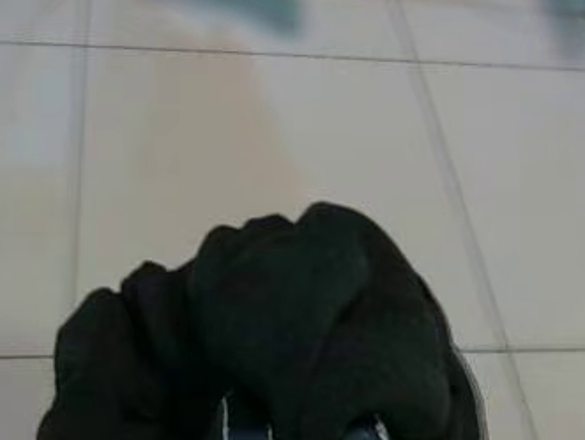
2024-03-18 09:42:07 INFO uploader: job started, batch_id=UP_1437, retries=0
Judge whether the surface at x=82, y=94 lies more than 150 cm away from the camera. Reply YES or NO.
Answer:
NO
Distance to the surface at x=188, y=382 exceeds distance to the bunched black garment at x=273, y=310 by how much in centimeters?
Answer:
2.6
how far away is the surface at x=129, y=405 from the surface at x=101, y=161
Use centimeters.
Answer:
95.8
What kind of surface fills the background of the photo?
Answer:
A pale tiled surface
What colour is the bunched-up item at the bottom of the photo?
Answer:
Black or very dark
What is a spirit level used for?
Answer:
A spirit level is used to check whether a surface is perfectly horizontal or vertical.
How far does the surface at x=188, y=382 sit from the bunched black garment at x=273, y=310 in centimeters?
Answer:
3.5
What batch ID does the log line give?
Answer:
The batch ID is UP_1437.
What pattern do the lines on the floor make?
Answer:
The lines form a grid of large rectangular tiles.
